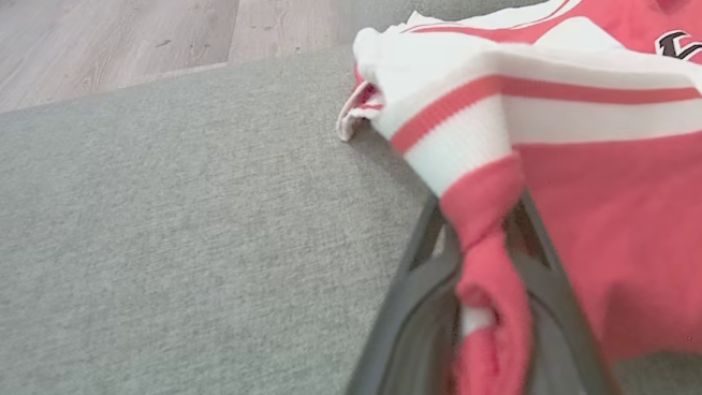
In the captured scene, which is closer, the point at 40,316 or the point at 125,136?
the point at 40,316

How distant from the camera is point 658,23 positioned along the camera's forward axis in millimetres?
215

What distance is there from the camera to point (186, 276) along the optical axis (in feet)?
0.57

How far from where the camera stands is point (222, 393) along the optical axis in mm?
141

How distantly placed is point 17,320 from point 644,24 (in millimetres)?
260

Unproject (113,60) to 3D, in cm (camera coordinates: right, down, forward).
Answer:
(-48.7, -29.1, 120.9)

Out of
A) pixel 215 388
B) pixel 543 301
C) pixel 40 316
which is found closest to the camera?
pixel 543 301

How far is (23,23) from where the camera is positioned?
1.45 m

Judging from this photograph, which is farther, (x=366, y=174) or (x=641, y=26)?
(x=641, y=26)

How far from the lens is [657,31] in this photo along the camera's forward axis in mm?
210

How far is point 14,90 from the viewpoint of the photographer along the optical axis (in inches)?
46.18

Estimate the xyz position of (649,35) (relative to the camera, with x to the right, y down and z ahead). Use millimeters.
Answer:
(133, -73, 209)

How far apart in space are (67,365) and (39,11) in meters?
1.61

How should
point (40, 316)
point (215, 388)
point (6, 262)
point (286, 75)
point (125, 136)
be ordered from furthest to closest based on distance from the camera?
point (286, 75) → point (125, 136) → point (6, 262) → point (40, 316) → point (215, 388)

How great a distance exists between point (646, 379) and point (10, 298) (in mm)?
182

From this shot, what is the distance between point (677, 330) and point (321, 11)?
49.48 inches

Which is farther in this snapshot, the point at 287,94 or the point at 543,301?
the point at 287,94

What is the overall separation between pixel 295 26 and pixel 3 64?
62.1 cm

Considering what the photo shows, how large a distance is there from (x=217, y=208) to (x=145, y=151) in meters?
0.06

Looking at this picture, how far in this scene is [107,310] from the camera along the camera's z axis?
17.1cm

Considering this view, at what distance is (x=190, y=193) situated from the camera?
0.671ft

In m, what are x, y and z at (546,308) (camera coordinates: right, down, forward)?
(0.027, 0.016, 0.070)

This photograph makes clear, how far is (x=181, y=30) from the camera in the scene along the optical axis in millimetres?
1275
